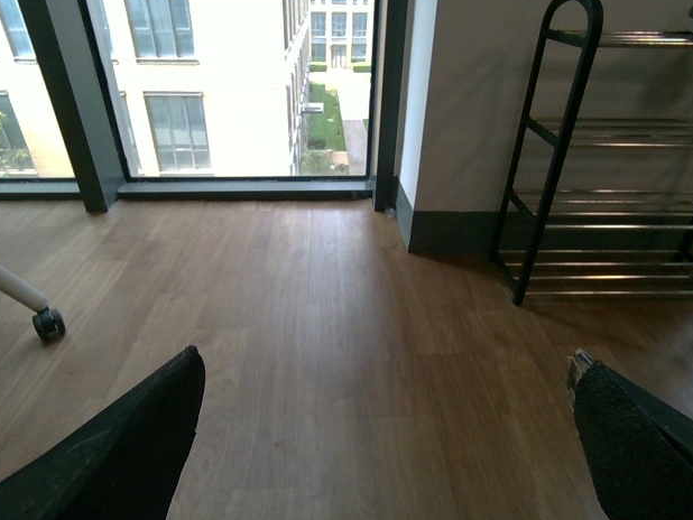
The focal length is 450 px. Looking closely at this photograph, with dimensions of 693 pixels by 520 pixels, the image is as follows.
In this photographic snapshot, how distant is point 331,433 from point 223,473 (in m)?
0.16

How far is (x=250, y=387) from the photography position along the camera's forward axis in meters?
0.72

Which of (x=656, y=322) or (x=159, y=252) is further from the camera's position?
(x=159, y=252)

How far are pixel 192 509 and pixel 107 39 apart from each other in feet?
4.50

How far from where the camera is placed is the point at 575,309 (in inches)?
35.84

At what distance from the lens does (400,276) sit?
3.310ft

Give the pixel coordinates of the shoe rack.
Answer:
[589, 163]

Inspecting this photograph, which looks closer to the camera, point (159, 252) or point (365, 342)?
point (365, 342)

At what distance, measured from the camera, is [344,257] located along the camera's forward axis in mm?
1082

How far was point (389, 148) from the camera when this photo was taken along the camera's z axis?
4.250ft

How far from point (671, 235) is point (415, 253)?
0.62m

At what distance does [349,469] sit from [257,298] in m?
0.43

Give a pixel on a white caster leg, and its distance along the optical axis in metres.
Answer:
(22, 293), 0.840 metres

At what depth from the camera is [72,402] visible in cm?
68.9

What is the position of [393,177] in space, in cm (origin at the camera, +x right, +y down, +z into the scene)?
(13.9, -24.5, 134.2)

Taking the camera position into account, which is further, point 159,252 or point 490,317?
point 159,252

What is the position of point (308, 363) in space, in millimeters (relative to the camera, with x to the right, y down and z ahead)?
(-65, 179, 766)

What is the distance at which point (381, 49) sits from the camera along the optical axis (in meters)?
1.25

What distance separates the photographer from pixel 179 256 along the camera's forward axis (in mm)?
1087
